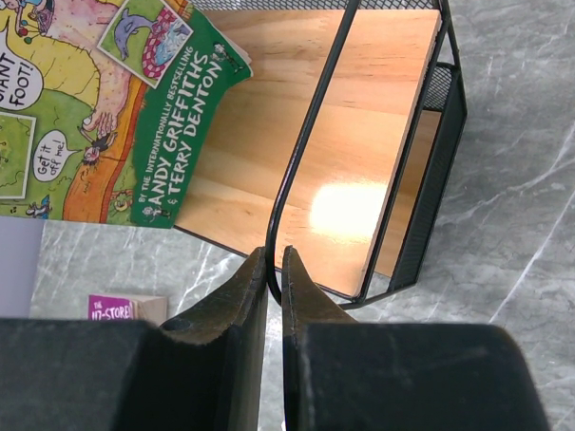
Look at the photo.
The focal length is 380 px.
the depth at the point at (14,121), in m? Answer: about 0.155 meters
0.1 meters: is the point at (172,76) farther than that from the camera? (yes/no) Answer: yes
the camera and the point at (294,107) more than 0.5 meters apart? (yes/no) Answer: no
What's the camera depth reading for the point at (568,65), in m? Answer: about 0.293 meters
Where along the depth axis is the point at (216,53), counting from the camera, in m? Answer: about 0.219 meters
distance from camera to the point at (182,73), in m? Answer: about 0.209 meters
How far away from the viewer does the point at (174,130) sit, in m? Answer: about 0.223 meters
